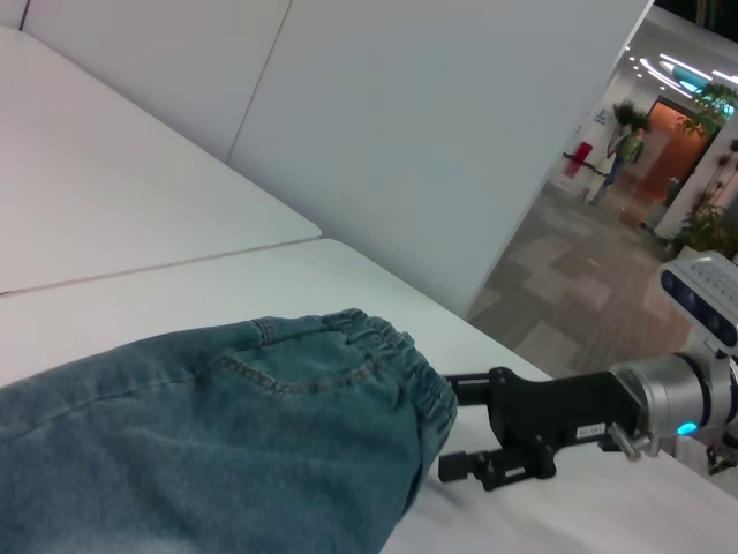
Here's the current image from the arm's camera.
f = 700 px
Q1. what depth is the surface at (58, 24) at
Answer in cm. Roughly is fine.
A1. I'd estimate 106 cm.

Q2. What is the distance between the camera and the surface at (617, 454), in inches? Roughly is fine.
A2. 27 in.

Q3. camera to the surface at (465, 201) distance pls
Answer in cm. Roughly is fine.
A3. About 83 cm.

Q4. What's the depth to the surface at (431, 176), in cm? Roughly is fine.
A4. It's 85 cm away.

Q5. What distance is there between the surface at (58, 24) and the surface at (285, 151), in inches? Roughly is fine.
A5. Somewhere around 17 in.

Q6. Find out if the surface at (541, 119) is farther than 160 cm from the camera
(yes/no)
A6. No.

